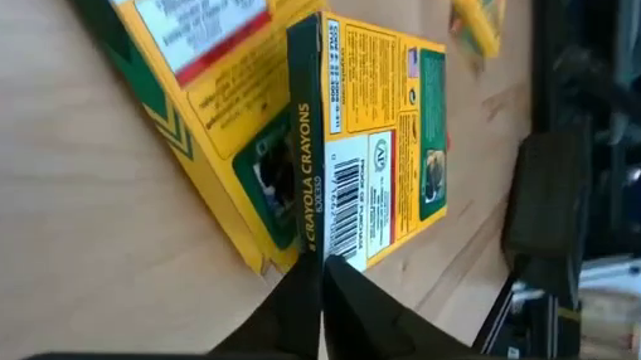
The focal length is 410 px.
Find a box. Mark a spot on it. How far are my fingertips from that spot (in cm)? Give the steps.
Where the fingertips would meet: at (317, 273), depth ≈ 11.0 cm
Box: at (367, 69), depth ≈ 10.7 cm
Forward = object depth - fingertip depth = 10.7 - 11.0 = -0.3 cm
Right of the fingertips ≈ 1.3 cm
Down from the fingertips ≈ -5.4 cm
Total distance = √(forward² + right² + down²) = √((-0.3)² + 1.3² + (-5.4)²) = 5.6 cm
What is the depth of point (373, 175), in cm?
11.6
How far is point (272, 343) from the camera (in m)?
0.061
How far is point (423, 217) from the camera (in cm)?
14.7
